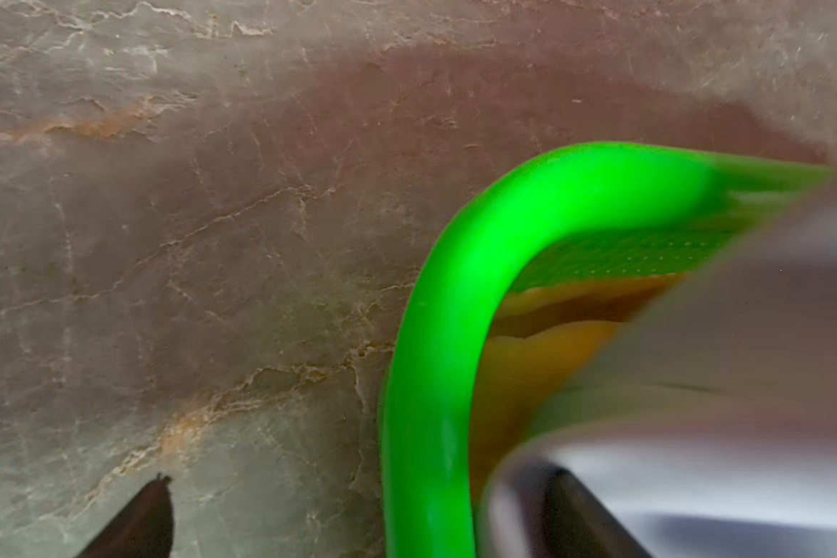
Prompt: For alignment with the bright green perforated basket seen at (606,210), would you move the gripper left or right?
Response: right

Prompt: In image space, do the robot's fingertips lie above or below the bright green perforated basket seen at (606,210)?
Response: below

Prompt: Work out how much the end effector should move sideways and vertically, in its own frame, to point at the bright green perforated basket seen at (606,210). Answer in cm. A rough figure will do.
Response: right by 6 centimeters; up by 4 centimeters

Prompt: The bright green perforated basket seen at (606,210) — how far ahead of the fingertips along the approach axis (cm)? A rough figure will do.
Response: 4 centimeters

